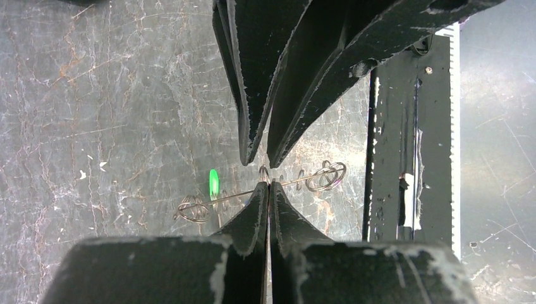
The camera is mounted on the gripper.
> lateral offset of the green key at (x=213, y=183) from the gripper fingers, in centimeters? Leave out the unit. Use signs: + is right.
-7.0
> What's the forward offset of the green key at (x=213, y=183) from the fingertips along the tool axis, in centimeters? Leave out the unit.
10.6
